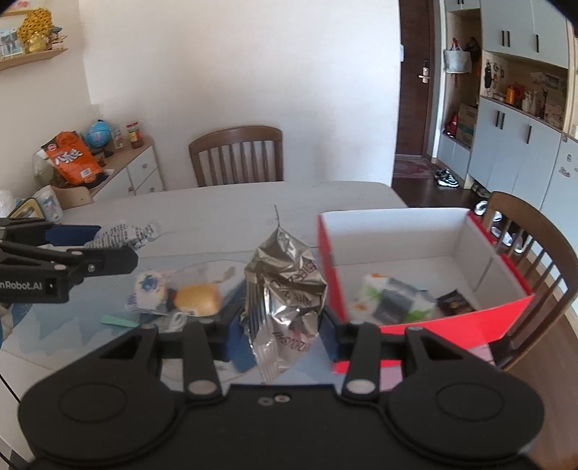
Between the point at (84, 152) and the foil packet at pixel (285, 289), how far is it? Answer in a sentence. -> It's about 97 cm.
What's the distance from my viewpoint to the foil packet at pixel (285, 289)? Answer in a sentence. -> It's roughly 13 cm from the lens.
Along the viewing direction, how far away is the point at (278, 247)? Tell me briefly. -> 14 cm.
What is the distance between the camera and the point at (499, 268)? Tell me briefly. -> 31 cm.
